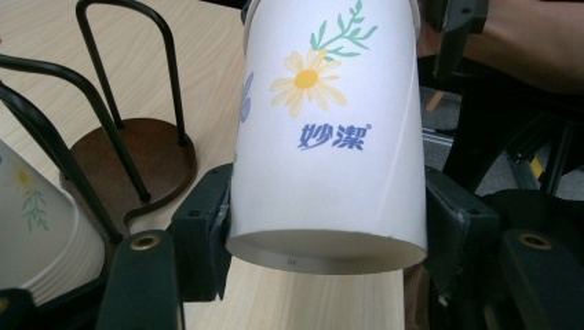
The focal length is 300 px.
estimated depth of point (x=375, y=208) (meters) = 0.058
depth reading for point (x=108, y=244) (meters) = 0.209
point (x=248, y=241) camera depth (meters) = 0.073
